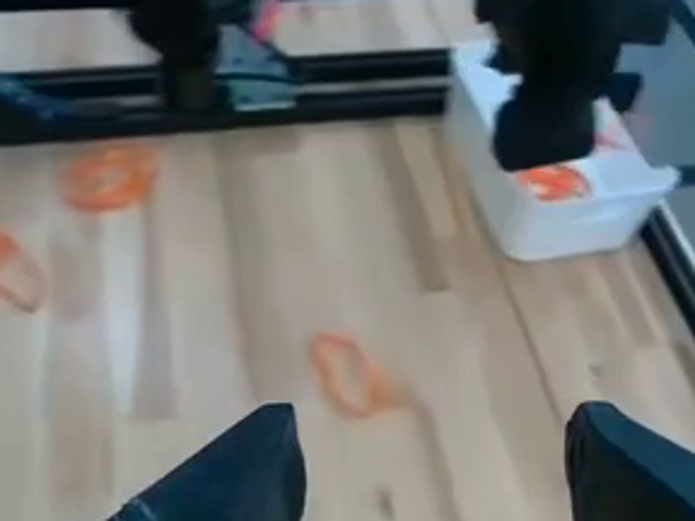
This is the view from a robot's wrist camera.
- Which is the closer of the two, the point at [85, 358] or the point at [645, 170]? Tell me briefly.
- The point at [85, 358] is in front.
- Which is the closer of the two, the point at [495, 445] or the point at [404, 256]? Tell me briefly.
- The point at [495, 445] is in front.
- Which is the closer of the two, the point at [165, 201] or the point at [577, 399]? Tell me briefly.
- The point at [577, 399] is in front.
